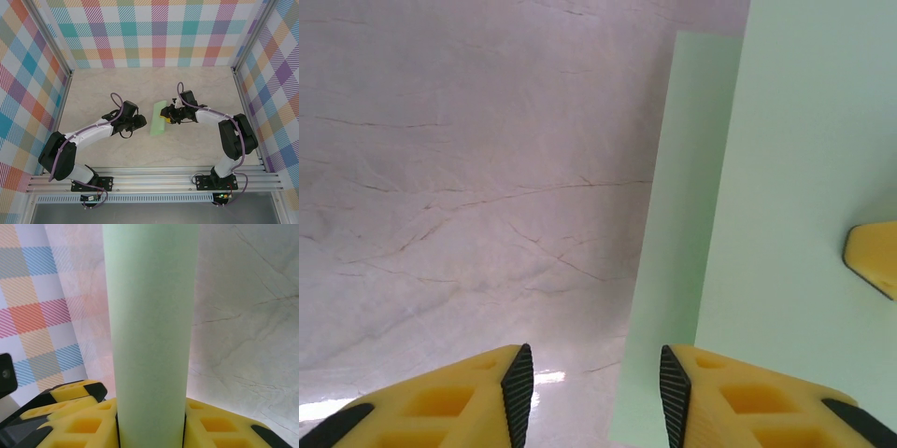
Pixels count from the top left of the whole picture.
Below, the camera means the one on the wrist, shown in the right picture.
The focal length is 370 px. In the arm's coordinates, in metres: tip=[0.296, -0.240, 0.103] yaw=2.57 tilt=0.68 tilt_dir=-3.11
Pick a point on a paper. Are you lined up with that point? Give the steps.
Paper: at (804, 187)
Spot straight below the gripper: (489, 292)
Error right in the picture: about 0.091 m
Error up in the picture: about 0.045 m
Picture right, in the arm's axes = (cos(yaw), sin(yaw)) = (cos(2.57), sin(2.57)) = (-0.841, 0.541)
Picture up, in the arm's axes = (-sin(yaw), cos(yaw)) = (-0.541, -0.841)
Move = error right * picture right + error up * picture up = 0.091 * (-0.841, 0.541) + 0.045 * (-0.541, -0.841) = (-0.101, 0.011) m
Goal = tip + move = (0.296, -0.240) + (-0.101, 0.011) = (0.195, -0.229) m
Length of the move = sqrt((-0.101)^2 + 0.011^2) = 0.102 m
Lined up (within 0.02 m)? 0.102 >= 0.02, so no
